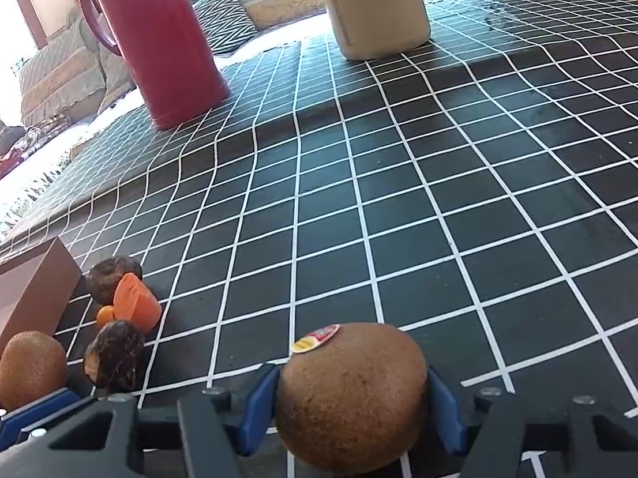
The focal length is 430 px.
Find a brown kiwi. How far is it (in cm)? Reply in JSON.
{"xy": [349, 398], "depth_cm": 11.2}
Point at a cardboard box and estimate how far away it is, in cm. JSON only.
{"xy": [25, 294], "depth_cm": 26.5}
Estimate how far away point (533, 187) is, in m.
0.251
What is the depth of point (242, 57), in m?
1.360
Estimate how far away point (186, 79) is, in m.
0.561
